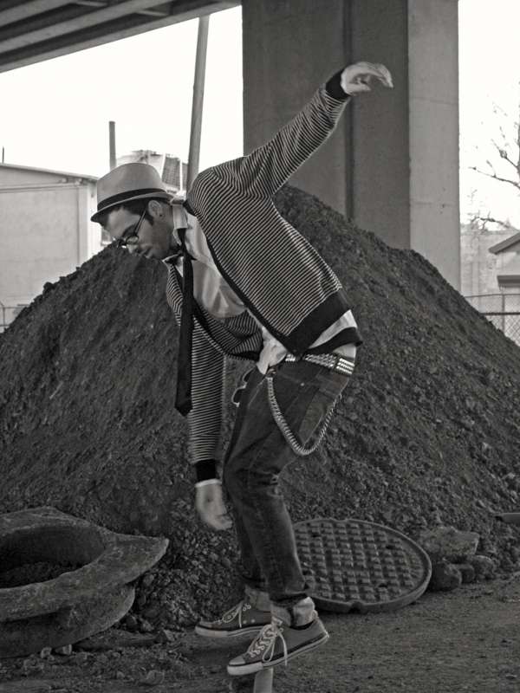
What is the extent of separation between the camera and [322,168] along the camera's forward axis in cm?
1355

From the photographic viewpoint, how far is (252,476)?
3.54 metres

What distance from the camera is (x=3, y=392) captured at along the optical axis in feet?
28.0

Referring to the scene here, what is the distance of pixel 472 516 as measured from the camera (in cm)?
630

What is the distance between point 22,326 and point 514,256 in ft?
107

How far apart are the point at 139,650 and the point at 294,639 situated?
1215 millimetres

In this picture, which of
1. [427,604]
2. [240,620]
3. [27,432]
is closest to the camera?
[240,620]

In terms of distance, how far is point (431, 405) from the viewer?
283 inches

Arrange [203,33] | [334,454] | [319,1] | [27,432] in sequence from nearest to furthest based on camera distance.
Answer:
[334,454] → [27,432] → [319,1] → [203,33]

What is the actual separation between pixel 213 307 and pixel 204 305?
0.14 ft

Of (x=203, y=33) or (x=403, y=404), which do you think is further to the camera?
(x=203, y=33)

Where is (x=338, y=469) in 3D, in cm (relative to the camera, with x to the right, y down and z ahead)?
(48, 75, 621)

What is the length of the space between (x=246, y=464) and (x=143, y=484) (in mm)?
2225

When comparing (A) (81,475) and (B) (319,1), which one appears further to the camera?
(B) (319,1)

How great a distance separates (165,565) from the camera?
5.29 m

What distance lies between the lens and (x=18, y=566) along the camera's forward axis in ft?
18.0

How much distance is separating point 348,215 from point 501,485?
7.12 meters

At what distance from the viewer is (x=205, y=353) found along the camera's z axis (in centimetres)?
396

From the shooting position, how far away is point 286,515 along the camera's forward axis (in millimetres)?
3609

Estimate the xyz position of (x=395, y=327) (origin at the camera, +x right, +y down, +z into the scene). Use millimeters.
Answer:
(1023, -147, 7707)

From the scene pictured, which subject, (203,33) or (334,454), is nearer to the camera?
(334,454)

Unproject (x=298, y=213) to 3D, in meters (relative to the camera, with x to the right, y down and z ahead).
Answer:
(0.32, -1.10, 8.48)

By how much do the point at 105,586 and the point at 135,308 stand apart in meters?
4.04
